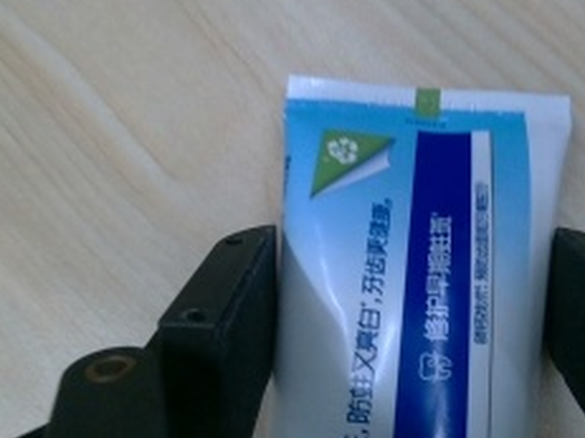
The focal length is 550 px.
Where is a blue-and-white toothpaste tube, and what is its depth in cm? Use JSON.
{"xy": [424, 168], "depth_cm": 10.4}
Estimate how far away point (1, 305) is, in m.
0.113
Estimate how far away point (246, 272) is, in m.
0.080
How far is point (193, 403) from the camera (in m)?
0.069
